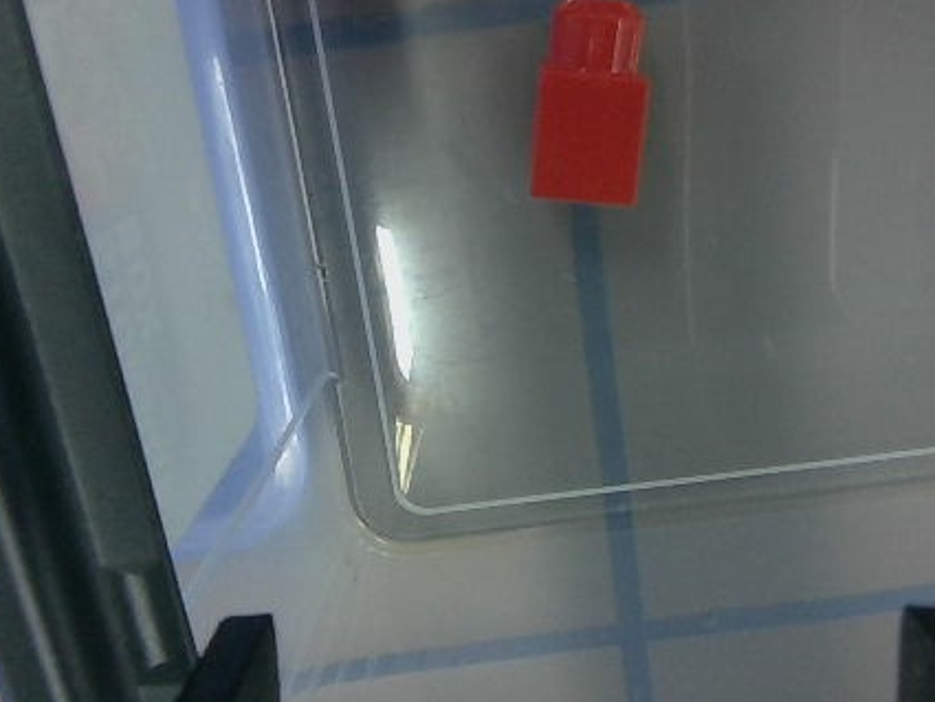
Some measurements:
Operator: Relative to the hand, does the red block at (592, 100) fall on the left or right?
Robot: Right
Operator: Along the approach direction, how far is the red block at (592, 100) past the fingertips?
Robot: 13.9 cm
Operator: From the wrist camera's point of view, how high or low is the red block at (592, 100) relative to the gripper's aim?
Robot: Up by 9.0 cm
